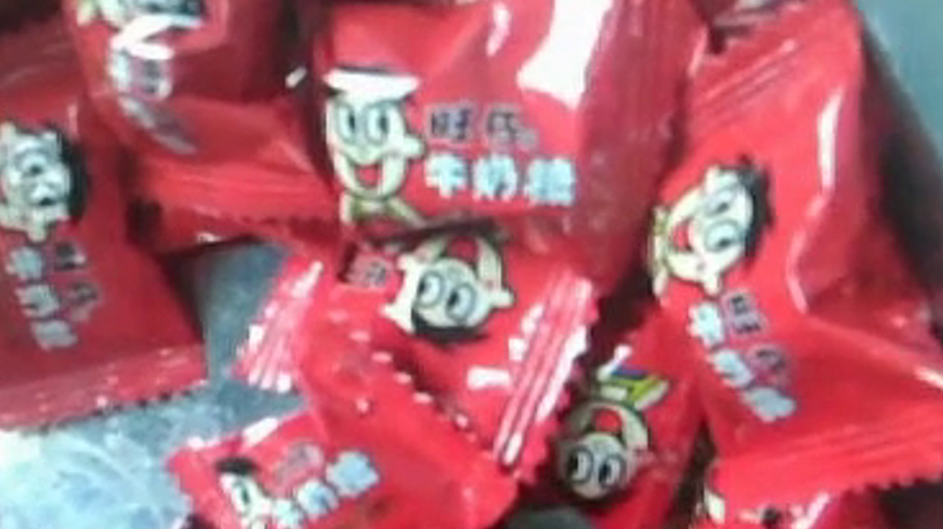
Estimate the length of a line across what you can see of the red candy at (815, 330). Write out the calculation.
Physical span ≈ 4.2 cm
Endpoints: (723, 56), (869, 487)
Apparent span = sqrt((869 - 723)^2 + (487 - 56)^2) = 455 px
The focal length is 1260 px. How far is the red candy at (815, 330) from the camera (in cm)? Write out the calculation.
Depth = focal length * physical span / apparent span = 1260 * 4.2 / 455 = 11.6 cm
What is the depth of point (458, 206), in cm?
12.1
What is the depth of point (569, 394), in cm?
13.1
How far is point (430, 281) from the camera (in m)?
0.131
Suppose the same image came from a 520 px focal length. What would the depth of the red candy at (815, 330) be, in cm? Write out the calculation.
Depth = focal length * physical span / apparent span = 520 * 4.2 / 455 = 4.8 cm
